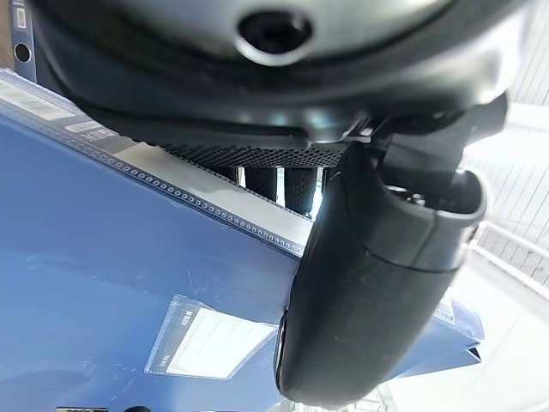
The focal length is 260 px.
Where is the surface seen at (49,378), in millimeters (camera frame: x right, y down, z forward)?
(-129, 89, 140)

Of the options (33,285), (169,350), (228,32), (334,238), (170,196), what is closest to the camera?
(228,32)

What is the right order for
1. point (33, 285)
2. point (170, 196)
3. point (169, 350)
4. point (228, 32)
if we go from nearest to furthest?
point (228, 32), point (170, 196), point (33, 285), point (169, 350)

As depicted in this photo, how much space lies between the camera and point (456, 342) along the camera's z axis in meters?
0.12

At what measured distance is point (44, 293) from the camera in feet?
0.36

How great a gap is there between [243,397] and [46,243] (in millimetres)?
149

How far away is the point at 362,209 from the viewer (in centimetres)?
5.7

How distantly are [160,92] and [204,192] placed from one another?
0.151 feet

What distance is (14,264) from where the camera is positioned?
99 mm

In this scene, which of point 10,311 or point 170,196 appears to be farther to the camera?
point 10,311

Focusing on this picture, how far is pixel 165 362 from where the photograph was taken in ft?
0.48

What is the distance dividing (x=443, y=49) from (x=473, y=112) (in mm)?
15

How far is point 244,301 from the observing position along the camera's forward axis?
114 mm

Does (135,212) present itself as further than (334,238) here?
Yes

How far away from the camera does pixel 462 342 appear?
11.6 cm

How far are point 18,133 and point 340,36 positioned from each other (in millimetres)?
95

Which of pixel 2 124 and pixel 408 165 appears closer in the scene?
pixel 408 165

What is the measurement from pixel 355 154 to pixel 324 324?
47mm

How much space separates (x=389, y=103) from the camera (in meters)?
0.05

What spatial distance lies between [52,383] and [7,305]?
65mm

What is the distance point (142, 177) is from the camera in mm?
85

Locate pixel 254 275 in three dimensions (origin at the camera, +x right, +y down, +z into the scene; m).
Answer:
(-0.013, 0.024, 0.104)

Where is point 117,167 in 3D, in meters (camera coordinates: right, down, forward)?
(-0.054, -0.015, 0.084)
